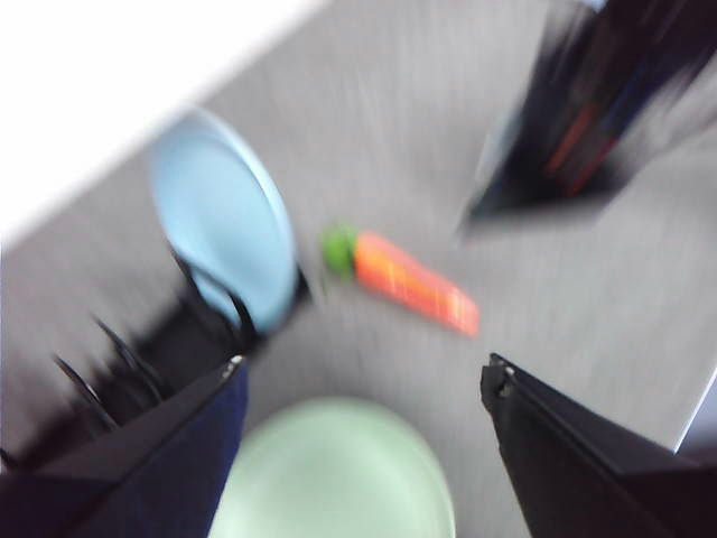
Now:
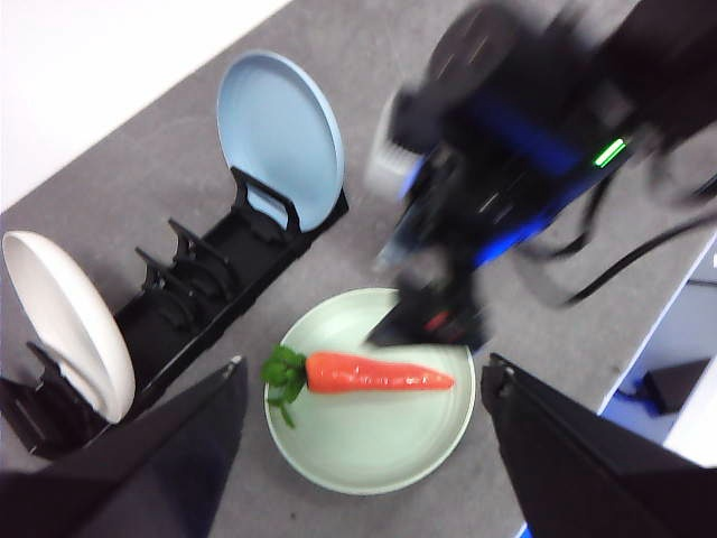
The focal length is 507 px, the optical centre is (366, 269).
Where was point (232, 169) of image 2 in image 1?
[174, 255]
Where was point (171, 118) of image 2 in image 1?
[124, 190]
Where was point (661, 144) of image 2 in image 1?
moved
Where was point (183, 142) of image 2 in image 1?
[133, 219]
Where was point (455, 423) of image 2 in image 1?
out of view
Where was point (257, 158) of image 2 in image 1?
[204, 243]
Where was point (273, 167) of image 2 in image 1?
[222, 253]
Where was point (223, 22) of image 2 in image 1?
[183, 85]
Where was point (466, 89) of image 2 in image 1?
moved
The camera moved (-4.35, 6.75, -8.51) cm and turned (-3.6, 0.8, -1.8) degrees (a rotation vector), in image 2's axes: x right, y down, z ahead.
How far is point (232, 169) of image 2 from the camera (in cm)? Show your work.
Same point in image 1: (174, 255)
Lens distortion: small
Without the rotation = (174, 255) rotated by (3.6, -0.8, 1.8) degrees = (166, 217)
Parallax in x = 166 − 232 = -66 px
Pixels from centre = 166 − 366 = -200 px
Depth = (focal length × move right − pixels from centre × move ahead) ÷ parallax = (507 × (-4.35) − (-200) × (-8.51)) ÷ (-66) = (-2205.45 − 1702) ÷ (-66) = -3907.45 ÷ (-66) = 59.2 cm
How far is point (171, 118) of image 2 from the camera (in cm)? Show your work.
Same point in image 1: (124, 190)
Lens distortion: small
Without the rotation = (124, 190) rotated by (3.6, -0.8, 1.8) degrees = (115, 148)
Parallax in x = 115 − 171 = -56 px
Pixels from centre = 115 − 366 = -251 px
Depth = (focal length × move right − pixels from centre × move ahead) ÷ parallax = (507 × (-4.35) − (-251) × (-8.51)) ÷ (-56) = (-2205.45 − 2136.01) ÷ (-56) = -4341.46 ÷ (-56) = 77.5 cm
